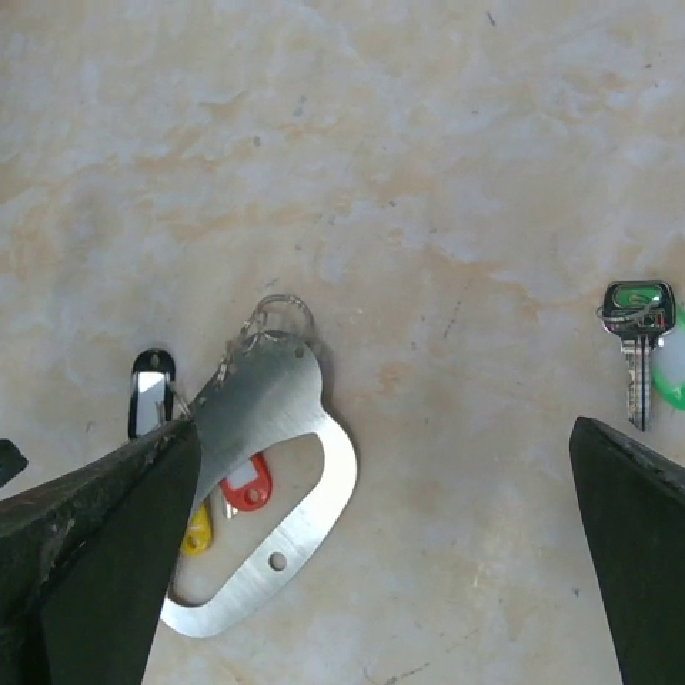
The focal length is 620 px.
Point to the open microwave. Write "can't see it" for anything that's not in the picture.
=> can't see it
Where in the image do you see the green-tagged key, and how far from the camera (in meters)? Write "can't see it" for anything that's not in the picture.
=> (645, 350), 0.218 m
